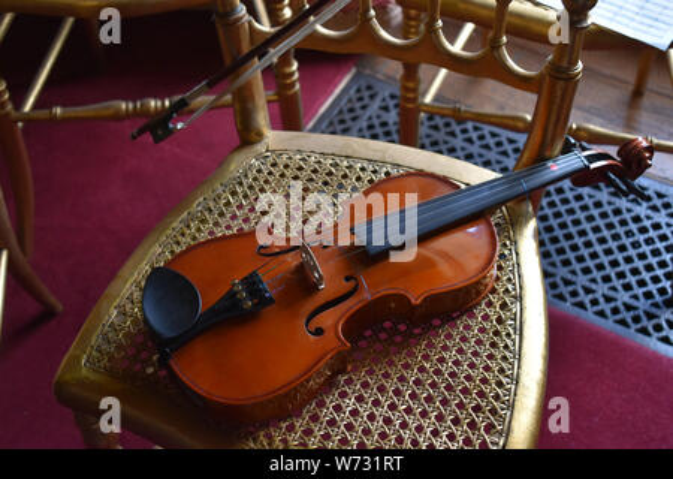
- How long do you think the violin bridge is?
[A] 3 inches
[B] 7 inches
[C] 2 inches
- [C]
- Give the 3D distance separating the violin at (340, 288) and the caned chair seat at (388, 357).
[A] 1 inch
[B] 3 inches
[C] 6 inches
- [B]
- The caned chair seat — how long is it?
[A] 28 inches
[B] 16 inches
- [B]
